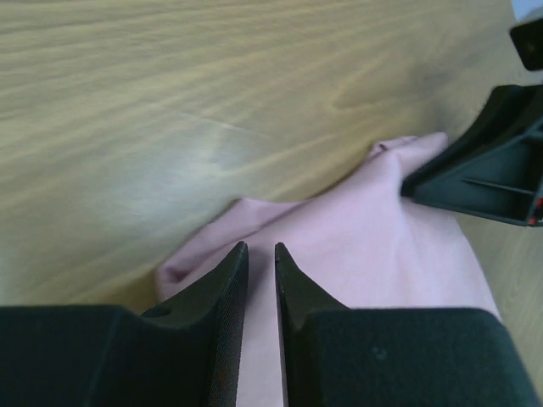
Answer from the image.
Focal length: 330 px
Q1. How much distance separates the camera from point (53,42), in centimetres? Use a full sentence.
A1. Seen from the camera, point (53,42) lies at a depth of 13.5 cm.

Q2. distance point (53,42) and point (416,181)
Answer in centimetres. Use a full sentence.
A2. Measured point to point, point (53,42) and point (416,181) are 23.4 cm apart.

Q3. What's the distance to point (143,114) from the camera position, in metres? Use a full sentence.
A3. The depth of point (143,114) is 0.154 m.

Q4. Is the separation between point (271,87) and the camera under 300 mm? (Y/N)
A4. Y

